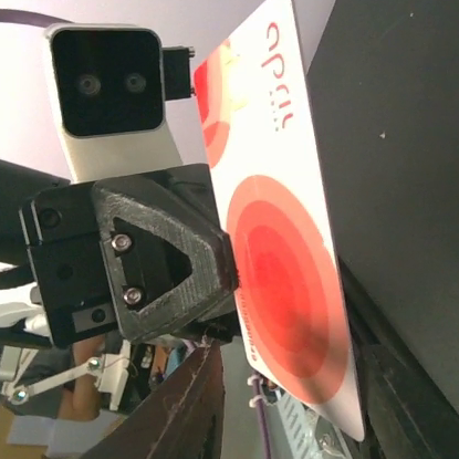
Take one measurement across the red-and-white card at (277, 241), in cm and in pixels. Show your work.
True size ≈ 8.5 cm
Edges: (240, 25), (306, 403)
Apparent size = sqrt((306 - 240)^2 + (403 - 25)^2) = 384 px
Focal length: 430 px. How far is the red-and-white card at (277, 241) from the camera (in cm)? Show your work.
Depth = focal length * true size / apparent size = 430 * 8.5 / 384 = 9.5 cm
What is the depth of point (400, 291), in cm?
31.2
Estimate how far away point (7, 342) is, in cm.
46.1
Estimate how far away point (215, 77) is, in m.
0.103
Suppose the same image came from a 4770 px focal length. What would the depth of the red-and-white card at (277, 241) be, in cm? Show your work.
Depth = focal length * true size / apparent size = 4770 * 8.5 / 384 = 105.6 cm
